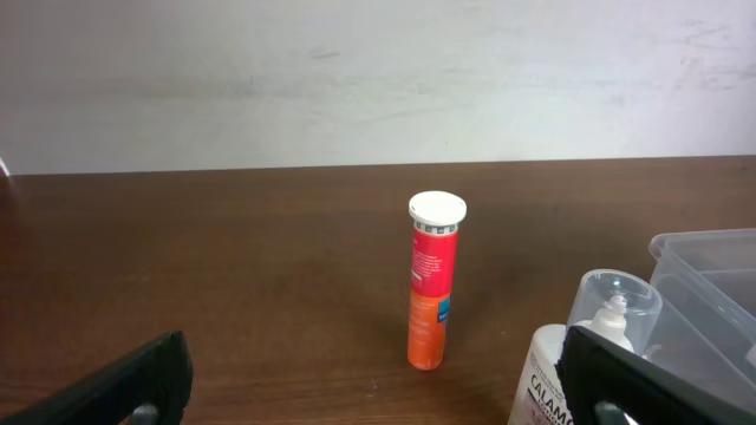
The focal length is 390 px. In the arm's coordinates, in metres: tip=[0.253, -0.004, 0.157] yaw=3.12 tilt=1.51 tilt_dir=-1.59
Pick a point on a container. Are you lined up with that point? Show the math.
Container: pixel (702, 341)
Where the gripper would land if it went straight down: below the picture
Error right in the picture ≈ 0.203 m
Error up in the picture ≈ 0.102 m
Picture right, in the arm's axes = (cos(yaw), sin(yaw)) = (cos(3.12), sin(3.12)) = (-1.000, 0.022)
Picture up, in the arm's axes = (-sin(yaw), cos(yaw)) = (-0.022, -1.000)
Move = error right · picture right + error up · picture up = 0.203 · (-1.000, 0.022) + 0.102 · (-0.022, -1.000) = (-0.205, -0.098) m
Goal = tip + move = (0.253, -0.004) + (-0.205, -0.098) = (0.048, -0.102) m
Distance to move = √((-0.205)² + (-0.098)²) = 0.227 m
Lined up (within 0.02 m)? 0.227 ≥ 0.02, so no
